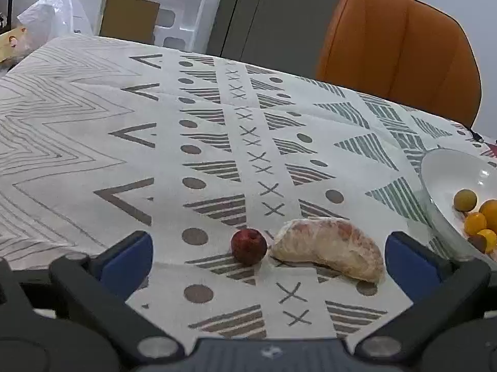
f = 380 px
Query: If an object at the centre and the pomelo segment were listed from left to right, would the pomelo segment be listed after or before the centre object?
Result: After
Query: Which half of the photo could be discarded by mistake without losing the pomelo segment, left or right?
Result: Left
